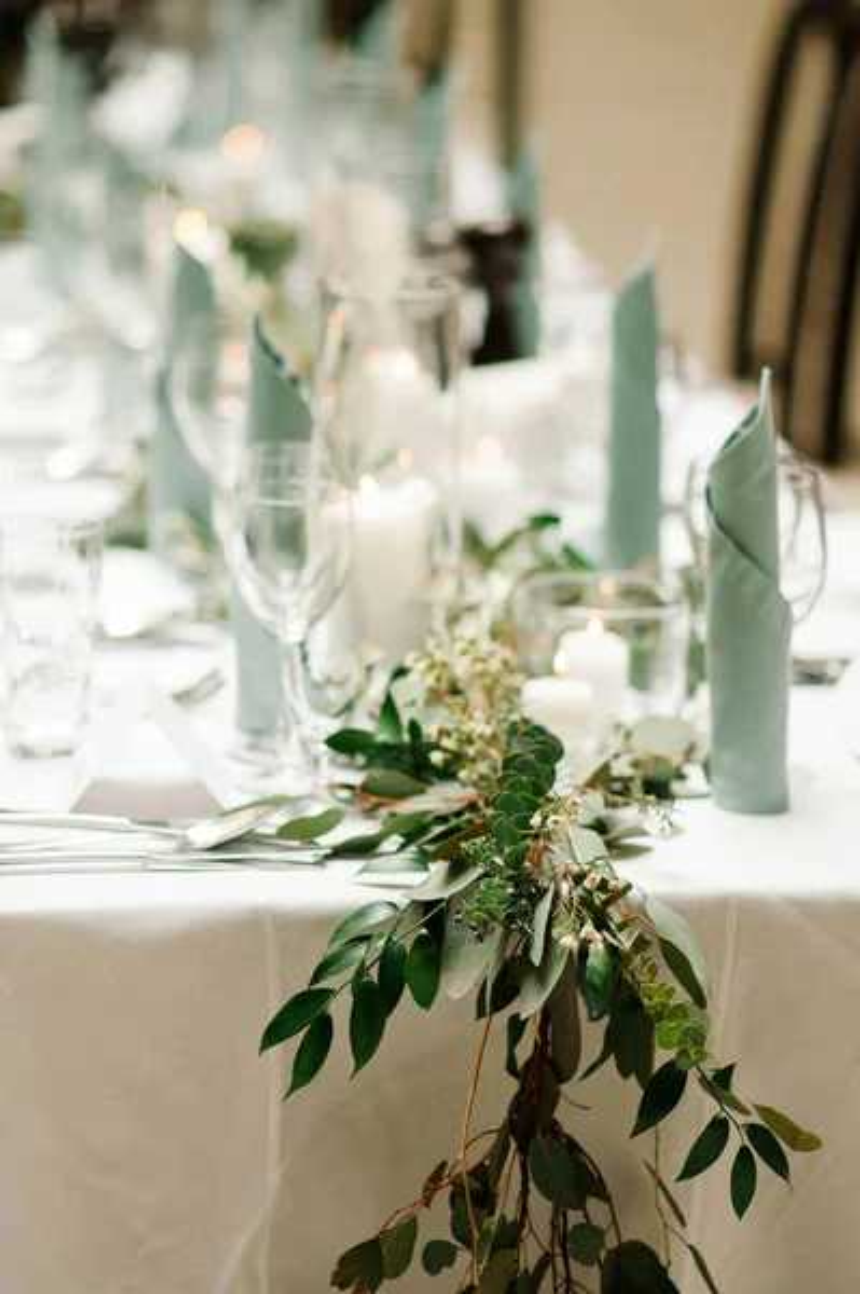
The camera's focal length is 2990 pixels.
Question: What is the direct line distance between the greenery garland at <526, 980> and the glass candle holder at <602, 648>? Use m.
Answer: 0.36 metres

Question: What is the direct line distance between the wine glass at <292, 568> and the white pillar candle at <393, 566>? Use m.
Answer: 0.18 metres

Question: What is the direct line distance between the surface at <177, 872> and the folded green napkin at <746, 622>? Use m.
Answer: 0.37 metres

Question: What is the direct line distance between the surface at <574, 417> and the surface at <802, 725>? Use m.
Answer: 0.65 metres

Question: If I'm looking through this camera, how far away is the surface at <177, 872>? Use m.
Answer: 1.69 metres

